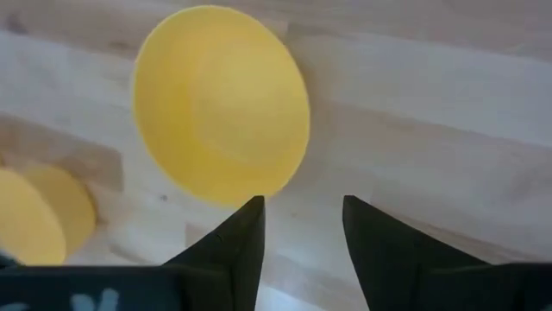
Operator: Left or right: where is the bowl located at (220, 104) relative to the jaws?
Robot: left
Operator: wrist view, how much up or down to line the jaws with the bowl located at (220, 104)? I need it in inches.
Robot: 0.8 in up
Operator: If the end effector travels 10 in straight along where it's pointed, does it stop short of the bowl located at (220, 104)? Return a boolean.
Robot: false
